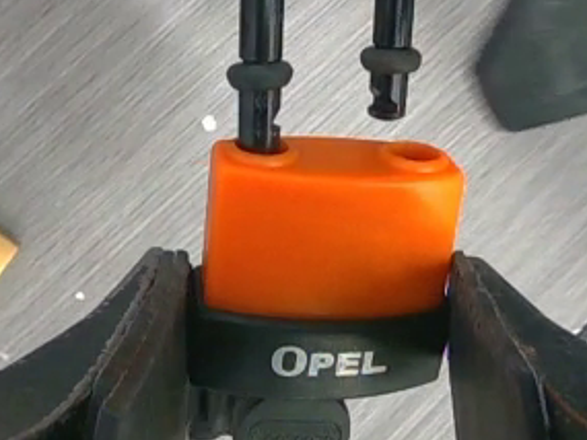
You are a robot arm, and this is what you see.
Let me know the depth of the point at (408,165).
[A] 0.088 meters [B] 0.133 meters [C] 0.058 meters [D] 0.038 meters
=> [B]
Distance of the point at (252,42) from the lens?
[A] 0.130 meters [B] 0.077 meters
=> [A]
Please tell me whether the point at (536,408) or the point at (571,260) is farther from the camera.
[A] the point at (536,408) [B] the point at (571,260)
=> [B]
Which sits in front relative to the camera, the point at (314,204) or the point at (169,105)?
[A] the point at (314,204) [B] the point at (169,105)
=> [A]
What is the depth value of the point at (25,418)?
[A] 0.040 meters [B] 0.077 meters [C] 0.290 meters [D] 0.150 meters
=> [B]
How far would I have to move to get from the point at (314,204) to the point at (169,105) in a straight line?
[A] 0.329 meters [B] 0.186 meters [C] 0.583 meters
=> [B]
